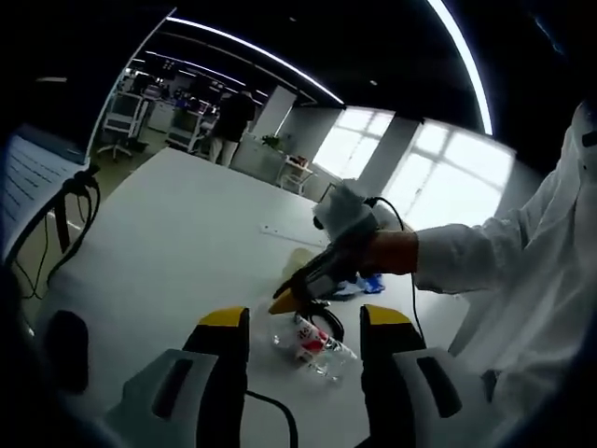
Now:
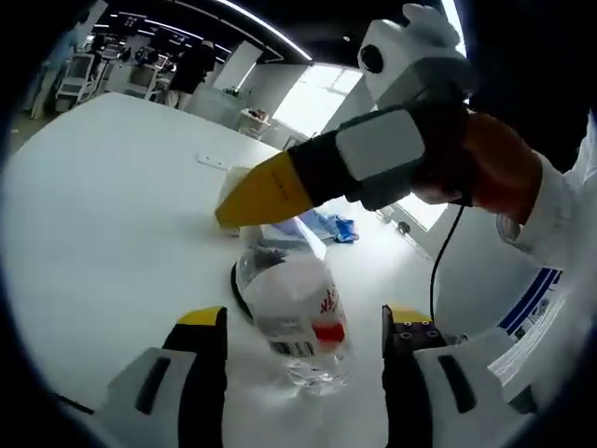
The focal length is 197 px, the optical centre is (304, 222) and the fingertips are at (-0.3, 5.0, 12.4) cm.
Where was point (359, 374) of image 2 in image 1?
[351, 374]
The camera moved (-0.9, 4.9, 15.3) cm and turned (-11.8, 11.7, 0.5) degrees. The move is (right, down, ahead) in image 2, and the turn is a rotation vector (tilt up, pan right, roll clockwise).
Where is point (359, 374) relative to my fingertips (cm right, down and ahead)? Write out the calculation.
Match in image 1: (351, 374)
Lens distortion: too large to triangulate
Estimated depth ≈ 16.9 cm
Right of the camera ≈ 6.3 cm
Down from the camera ≈ 17.4 cm
Offset = (right, down, depth) - fingertips = (6.3, 17.4, 16.9) - (-0.3, 5.0, 12.4) = (6.6, 12.4, 4.5) cm
Between the fingers? no
